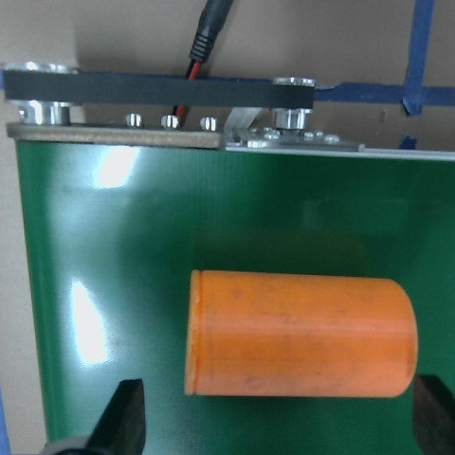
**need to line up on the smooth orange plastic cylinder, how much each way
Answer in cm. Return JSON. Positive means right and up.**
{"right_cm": -0.2, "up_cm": 2.1}

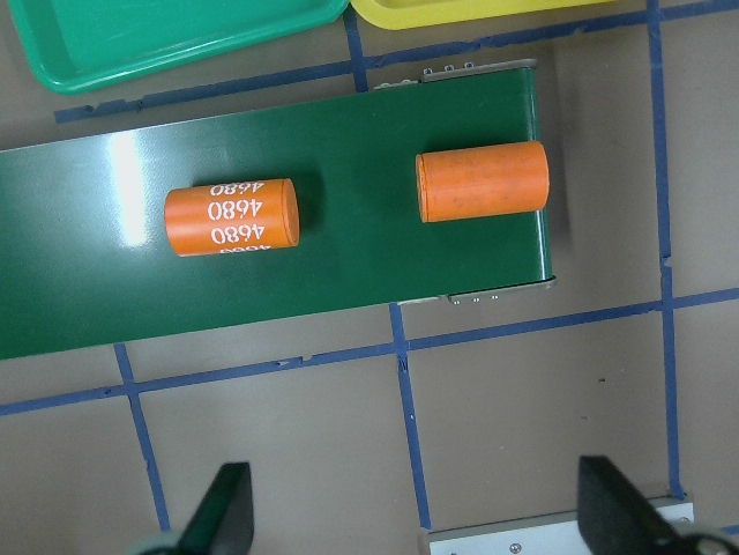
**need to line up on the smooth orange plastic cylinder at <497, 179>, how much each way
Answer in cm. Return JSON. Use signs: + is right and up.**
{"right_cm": 6.8, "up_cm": 9.9}

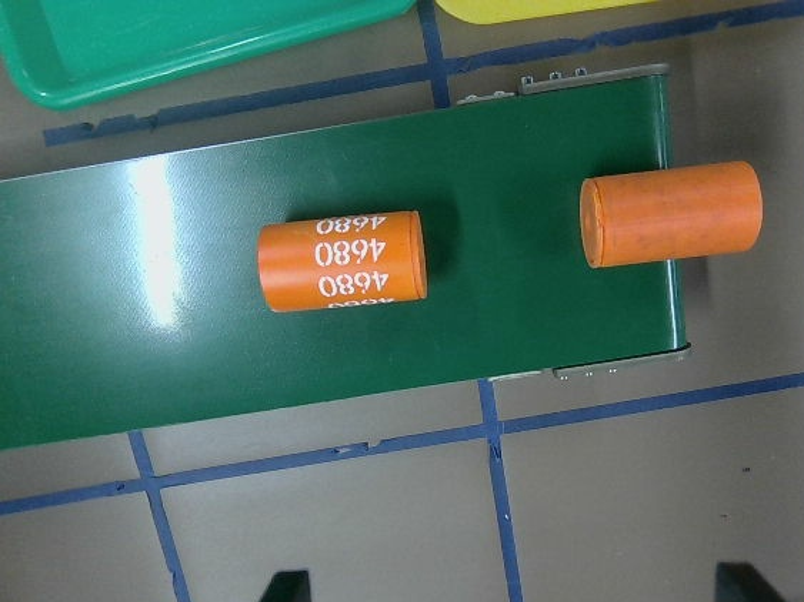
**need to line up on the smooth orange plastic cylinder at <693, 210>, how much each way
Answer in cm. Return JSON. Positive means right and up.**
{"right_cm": 10.2, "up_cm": 10.4}

